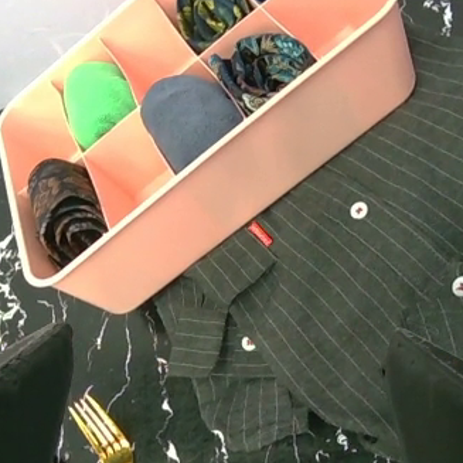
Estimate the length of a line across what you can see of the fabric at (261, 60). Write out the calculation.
True size ≈ 5.5 cm
Opposite edges: (227, 88), (290, 38)
Size in pixels = sqrt((290 - 227)^2 + (88 - 38)^2) = 80 px
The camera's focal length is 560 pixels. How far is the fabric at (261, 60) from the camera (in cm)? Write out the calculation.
Distance from the camera = focal length * true size / size in pixels = 560 * 5.5 / 80 = 38.5 cm
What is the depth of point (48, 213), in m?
0.383
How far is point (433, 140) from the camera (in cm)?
35.1
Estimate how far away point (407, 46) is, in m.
0.353
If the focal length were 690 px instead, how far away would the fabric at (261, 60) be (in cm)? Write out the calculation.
Distance from the camera = focal length * true size / size in pixels = 690 * 5.5 / 80 = 47.4 cm
